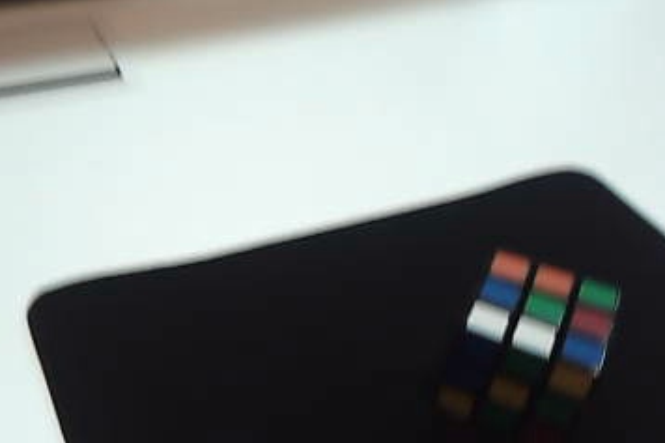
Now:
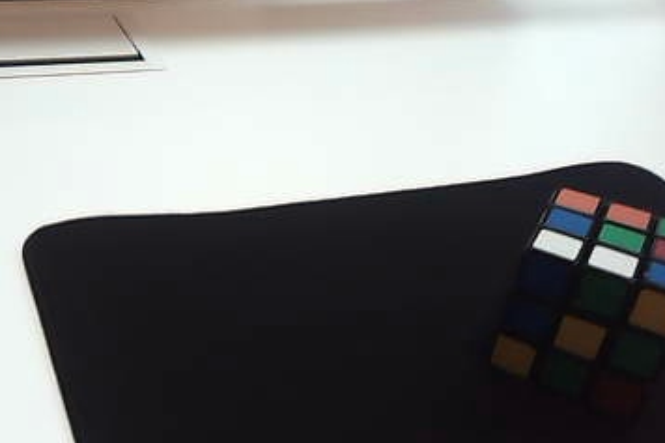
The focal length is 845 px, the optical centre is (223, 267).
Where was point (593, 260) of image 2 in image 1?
[515, 340]
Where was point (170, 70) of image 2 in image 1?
[149, 84]
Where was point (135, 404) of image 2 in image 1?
out of view
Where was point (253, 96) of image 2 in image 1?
[227, 112]
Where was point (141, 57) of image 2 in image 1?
[119, 72]
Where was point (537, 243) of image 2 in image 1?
[469, 321]
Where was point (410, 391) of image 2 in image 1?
[367, 442]
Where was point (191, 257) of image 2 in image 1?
[175, 311]
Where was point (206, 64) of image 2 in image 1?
[182, 75]
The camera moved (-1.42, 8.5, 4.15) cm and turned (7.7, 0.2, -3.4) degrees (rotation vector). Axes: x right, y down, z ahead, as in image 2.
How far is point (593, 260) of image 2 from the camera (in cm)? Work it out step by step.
Match in image 1: (515, 340)
Lens distortion: small
Without the rotation = (515, 340) rotated by (-7.7, -0.2, 3.4) degrees = (510, 474)
Shift in y = 474 - 260 = 214 px
Pixels from centre = 474 - 267 = 207 px
Depth = (focal length · move down - pixels from centre · move ahead) / shift = (845 · 8.5 - 207 · 4.15) / 214 = (7182.5 - 859.05) / 214 = 6323.45 / 214 = 29.5 cm
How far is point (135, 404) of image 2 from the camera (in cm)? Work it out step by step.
Match in image 1: out of view, so can't triangulate
Depth ≈ 30.8 cm
